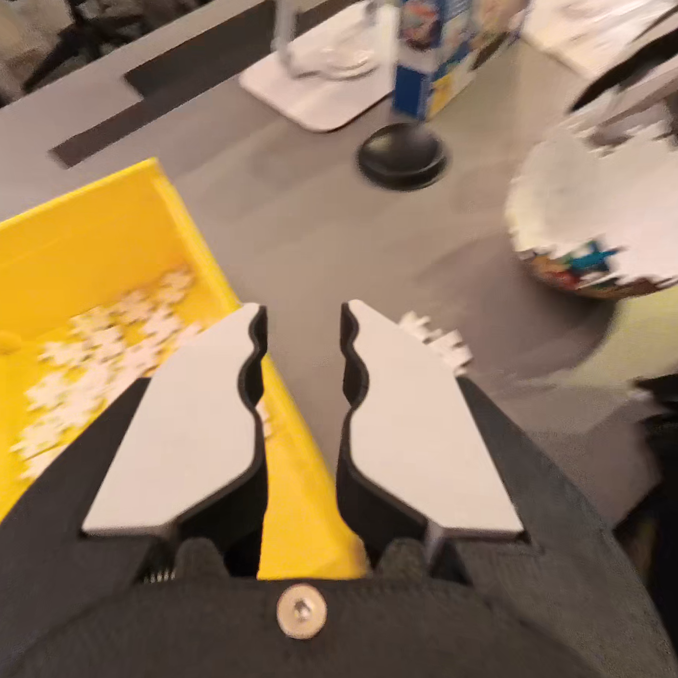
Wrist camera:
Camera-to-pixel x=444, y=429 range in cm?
8.2 cm
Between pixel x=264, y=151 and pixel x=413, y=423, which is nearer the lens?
pixel x=413, y=423
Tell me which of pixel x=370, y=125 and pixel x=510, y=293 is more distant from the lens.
pixel x=370, y=125
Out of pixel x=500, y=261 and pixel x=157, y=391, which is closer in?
pixel x=157, y=391
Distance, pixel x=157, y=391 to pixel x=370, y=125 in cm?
42.9 cm
